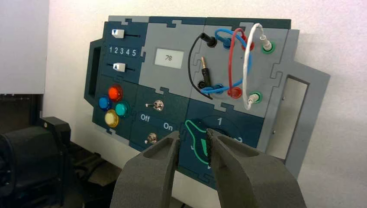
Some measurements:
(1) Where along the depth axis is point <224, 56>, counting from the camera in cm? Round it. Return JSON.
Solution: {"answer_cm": 23}
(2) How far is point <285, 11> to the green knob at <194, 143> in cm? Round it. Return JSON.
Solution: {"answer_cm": 23}
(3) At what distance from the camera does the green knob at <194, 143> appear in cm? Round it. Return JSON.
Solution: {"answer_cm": 23}
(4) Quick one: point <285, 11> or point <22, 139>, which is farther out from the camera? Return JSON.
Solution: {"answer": "point <22, 139>"}
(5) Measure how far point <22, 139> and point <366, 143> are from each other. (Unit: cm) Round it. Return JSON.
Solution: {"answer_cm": 54}
